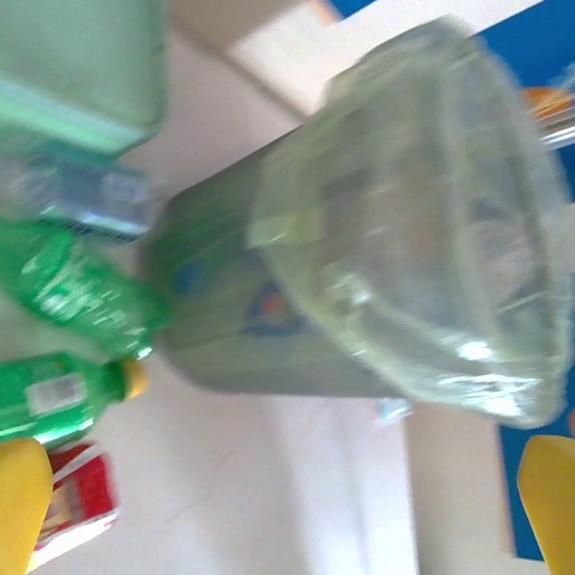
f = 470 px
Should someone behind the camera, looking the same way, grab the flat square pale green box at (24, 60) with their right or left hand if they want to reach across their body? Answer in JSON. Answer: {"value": "right"}
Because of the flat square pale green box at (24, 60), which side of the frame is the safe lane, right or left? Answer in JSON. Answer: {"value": "right"}
